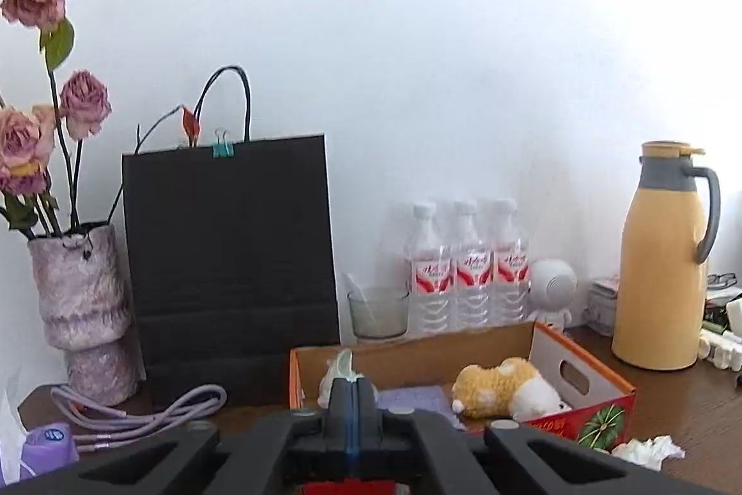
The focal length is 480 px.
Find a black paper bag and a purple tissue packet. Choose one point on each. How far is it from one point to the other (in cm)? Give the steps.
Black paper bag: pixel (227, 240), depth ≈ 54.7 cm
Purple tissue packet: pixel (50, 447), depth ≈ 34.8 cm
Offset across the image ≈ 23.3 cm
Depth offset = 54.7 - 34.8 = 19.9 cm
Straight-line distance = √(offset across the image² + depth offset²) = √(23.3² + 19.9²) = 30.6 cm
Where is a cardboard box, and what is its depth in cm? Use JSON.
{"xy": [604, 422], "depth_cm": 39.6}
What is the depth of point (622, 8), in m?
0.66
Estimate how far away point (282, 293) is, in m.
0.57
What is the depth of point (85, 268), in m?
0.52
